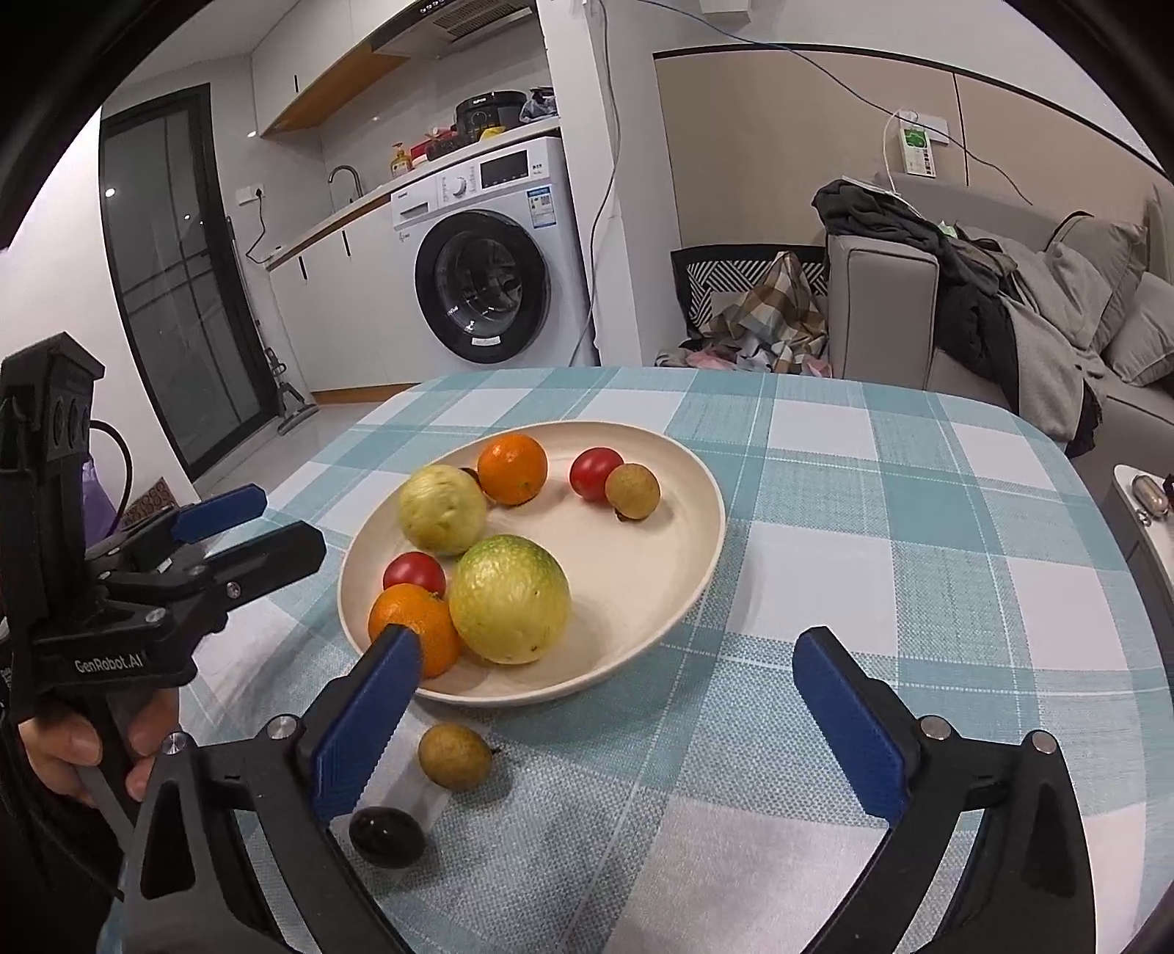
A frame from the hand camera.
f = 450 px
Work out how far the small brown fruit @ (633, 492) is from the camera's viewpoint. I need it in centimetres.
22.5 centimetres.

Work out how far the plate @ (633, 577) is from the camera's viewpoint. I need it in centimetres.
20.8 centimetres.

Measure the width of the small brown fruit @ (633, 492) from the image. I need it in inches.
1.0 inches.

